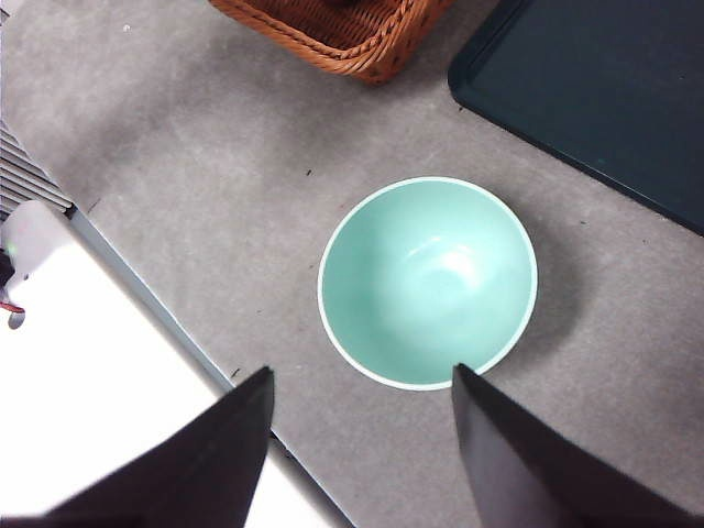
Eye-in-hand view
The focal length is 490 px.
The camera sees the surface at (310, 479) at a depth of 311 millimetres.
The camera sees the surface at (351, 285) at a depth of 319 millimetres.
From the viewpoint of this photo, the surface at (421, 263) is 328 millimetres away.
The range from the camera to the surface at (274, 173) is 392 millimetres.
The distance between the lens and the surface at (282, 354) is 341 millimetres.
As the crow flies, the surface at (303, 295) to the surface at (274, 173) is 106 millimetres.
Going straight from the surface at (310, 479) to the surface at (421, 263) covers 154 millimetres.
